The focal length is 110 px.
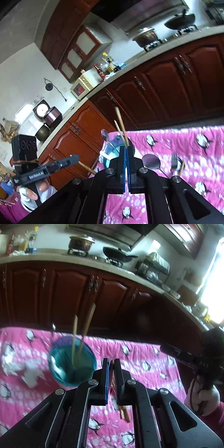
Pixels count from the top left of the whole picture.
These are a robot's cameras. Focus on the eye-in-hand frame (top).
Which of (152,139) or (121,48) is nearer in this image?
(152,139)

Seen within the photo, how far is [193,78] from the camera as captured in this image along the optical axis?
606 mm

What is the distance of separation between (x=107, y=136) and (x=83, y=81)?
136.3cm

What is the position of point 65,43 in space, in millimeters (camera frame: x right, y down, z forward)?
(-707, -1020, 1223)

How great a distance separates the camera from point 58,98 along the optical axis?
1.681 meters

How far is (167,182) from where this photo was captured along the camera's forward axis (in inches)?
2.17

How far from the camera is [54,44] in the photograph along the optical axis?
1302 mm

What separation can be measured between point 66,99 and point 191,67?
72.07 inches

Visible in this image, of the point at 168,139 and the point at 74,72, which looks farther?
the point at 74,72

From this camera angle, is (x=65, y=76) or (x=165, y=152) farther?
(x=65, y=76)

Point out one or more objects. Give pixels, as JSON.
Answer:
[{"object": "spoon", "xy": [150, 163]}]

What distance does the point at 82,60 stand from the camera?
1.387 metres

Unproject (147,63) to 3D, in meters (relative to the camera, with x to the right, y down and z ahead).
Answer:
(0.268, -0.394, 0.748)

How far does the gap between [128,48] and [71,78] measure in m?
1.100

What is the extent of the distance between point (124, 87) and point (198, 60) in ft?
2.374

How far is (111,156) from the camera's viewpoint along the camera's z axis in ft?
1.124

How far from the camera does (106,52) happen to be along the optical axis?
4.714 feet

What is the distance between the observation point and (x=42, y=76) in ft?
5.053
